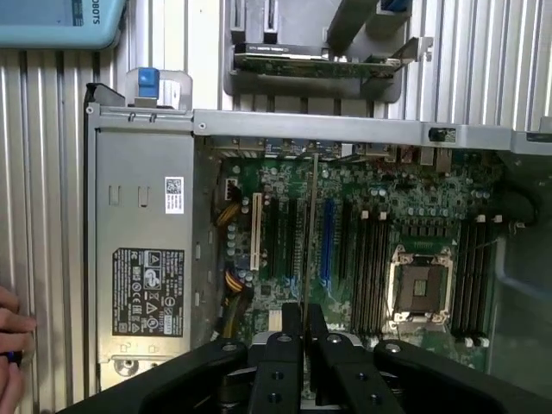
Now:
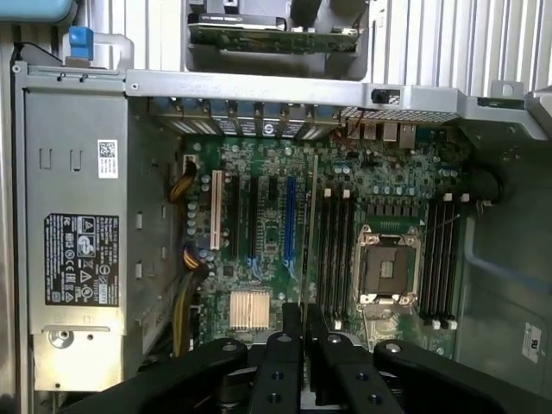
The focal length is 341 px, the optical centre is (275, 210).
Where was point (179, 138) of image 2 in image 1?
[220, 162]
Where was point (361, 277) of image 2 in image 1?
[395, 295]
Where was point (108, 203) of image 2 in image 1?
[174, 238]
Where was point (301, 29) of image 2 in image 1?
[345, 59]
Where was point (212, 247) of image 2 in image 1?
[252, 268]
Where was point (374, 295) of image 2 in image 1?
[407, 313]
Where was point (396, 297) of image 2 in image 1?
[428, 315]
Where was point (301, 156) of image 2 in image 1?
[338, 178]
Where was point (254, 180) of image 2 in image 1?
[293, 202]
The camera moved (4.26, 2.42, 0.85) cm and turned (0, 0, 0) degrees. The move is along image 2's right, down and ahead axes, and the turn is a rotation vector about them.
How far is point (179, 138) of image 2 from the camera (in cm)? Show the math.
Match in image 1: (220, 162)
Lens distortion: small
Without the rotation = (220, 162) rotated by (0, 0, 0) degrees = (220, 162)
Disparity in x = 220 − 179 = 41 px
Pixels from centre = 220 − 275 = -55 px
Depth = (focal length × move right − pixels from centre × move ahead) ÷ disparity = (341 × 4.26 − (-55) × 0.85) ÷ 41 = (1452.66 − (-46.75)) ÷ 41 = 1499.41 ÷ 41 = 36.6 cm
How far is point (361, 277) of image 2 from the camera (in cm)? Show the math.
Match in image 1: (395, 295)
Lens distortion: small
Without the rotation = (395, 295) rotated by (0, 0, 0) degrees = (395, 295)
Disparity in x = 395 − 361 = 34 px
Pixels from centre = 395 − 275 = 120 px
Depth = (focal length × move right − pixels from centre × move ahead) ÷ disparity = (341 × 4.26 − 120 × 0.85) ÷ 34 = (1452.66 − 102) ÷ 34 = 1350.66 ÷ 34 = 39.7 cm
